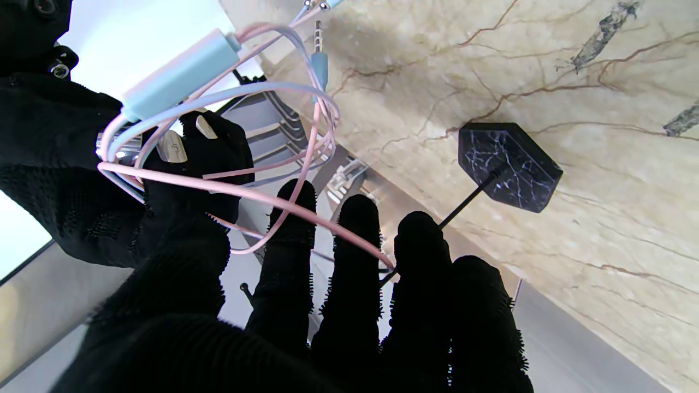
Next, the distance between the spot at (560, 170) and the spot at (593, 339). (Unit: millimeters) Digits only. 282
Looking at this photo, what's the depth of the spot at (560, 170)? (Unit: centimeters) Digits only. 22.1
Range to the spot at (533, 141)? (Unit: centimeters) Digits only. 22.4
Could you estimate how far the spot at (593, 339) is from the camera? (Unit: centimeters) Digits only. 36.4
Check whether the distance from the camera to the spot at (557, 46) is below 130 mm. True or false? false
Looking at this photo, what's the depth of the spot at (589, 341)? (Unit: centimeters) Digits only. 37.3
